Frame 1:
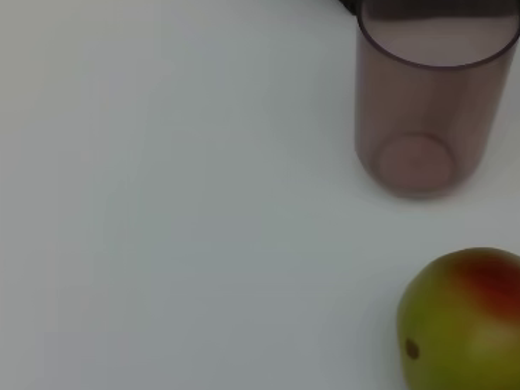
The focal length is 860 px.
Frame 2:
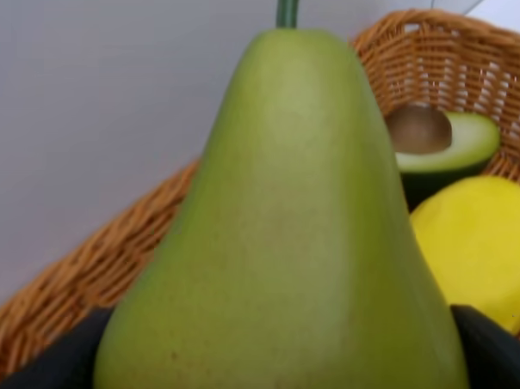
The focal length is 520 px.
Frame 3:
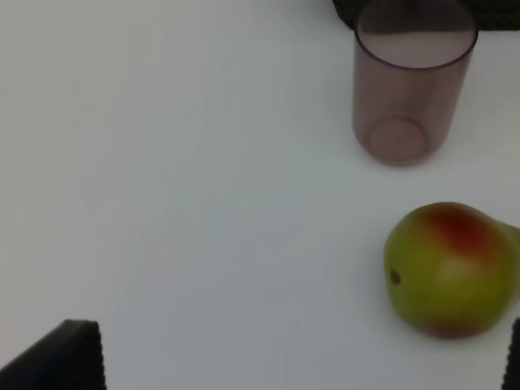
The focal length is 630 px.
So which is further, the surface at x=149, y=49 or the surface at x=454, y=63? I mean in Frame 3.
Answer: The surface at x=149, y=49
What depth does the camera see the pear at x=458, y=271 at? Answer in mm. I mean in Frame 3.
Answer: 273 mm
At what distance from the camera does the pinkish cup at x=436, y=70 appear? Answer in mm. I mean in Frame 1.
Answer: 298 mm
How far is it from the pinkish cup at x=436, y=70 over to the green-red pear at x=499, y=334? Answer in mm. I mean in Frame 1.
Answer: 92 mm
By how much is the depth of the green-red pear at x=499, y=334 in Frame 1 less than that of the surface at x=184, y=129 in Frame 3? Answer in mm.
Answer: 117 mm
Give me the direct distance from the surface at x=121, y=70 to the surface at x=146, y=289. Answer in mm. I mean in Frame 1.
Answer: 123 mm
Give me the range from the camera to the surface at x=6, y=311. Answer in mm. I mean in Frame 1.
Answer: 346 mm
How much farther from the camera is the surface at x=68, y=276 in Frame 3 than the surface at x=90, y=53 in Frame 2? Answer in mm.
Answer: 99 mm
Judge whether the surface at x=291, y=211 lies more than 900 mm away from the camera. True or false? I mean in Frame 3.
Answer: False
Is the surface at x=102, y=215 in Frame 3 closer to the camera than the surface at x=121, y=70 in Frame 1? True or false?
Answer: True
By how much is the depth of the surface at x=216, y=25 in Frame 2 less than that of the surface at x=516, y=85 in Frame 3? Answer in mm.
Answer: 107 mm
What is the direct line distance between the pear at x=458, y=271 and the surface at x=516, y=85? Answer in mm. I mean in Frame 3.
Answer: 177 mm
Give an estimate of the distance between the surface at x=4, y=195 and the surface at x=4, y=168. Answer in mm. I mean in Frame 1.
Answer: 15 mm
